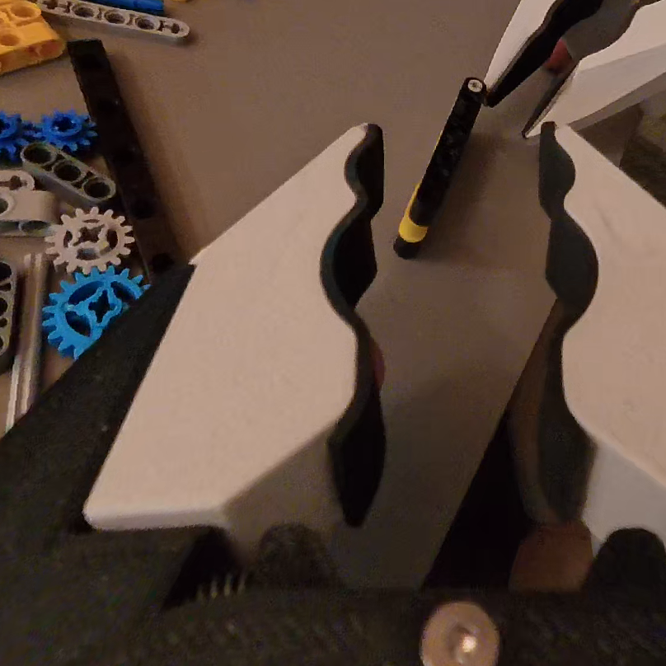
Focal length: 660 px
point x=325, y=447 distance to camera: 7.4cm
point x=516, y=349 distance from lens: 17.8cm
point x=410, y=377 camera range: 17.0cm
point x=128, y=204 depth from viewpoint: 16.6cm
point x=472, y=4 camera distance: 23.9cm
point x=512, y=412 camera distance: 17.4cm
camera depth of point x=190, y=505: 7.2cm
